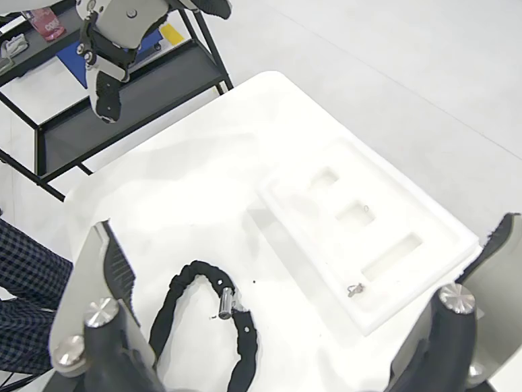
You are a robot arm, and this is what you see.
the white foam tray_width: 20.5 centimeters
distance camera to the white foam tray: 49.8 centimeters
